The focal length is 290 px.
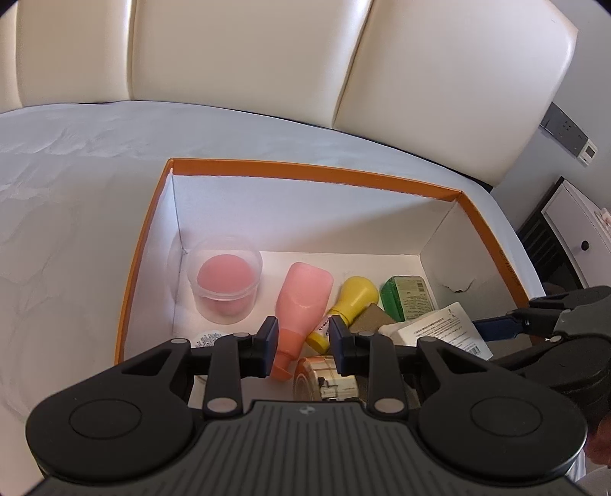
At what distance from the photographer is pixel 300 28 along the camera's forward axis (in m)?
0.38

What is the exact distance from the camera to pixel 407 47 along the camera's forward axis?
38.3 cm

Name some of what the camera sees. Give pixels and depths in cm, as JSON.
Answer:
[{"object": "grey bedsheet", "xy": [76, 172], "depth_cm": 31.7}, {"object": "pink sponge", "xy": [225, 277], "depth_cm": 21.6}, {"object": "shiny tape roll", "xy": [325, 376], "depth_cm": 15.8}, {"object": "cream padded headboard", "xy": [267, 57], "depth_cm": 42.3}, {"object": "yellow bottle", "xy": [351, 301], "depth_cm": 23.9}, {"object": "orange-rimmed white box", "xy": [313, 173], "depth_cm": 23.0}]

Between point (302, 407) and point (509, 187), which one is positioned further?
point (509, 187)

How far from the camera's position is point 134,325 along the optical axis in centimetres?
12.6

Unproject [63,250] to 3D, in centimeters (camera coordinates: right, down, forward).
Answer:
(-27.6, -0.7, 23.7)

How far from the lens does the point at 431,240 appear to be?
1.050ft

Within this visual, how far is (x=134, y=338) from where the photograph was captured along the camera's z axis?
0.413ft

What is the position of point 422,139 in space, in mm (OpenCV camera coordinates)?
(242, -242, 524)

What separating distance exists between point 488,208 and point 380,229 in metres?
0.39

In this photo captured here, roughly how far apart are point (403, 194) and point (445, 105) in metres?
0.36

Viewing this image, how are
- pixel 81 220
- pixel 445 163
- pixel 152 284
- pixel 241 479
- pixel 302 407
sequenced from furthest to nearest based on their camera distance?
1. pixel 445 163
2. pixel 81 220
3. pixel 152 284
4. pixel 302 407
5. pixel 241 479

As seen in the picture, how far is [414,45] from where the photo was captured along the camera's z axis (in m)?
0.38

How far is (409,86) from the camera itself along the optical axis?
44.1 centimetres

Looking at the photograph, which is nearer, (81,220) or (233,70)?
(81,220)

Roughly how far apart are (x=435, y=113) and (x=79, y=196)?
0.63 metres

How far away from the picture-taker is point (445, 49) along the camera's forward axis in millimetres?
369

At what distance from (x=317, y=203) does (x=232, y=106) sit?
0.38 metres
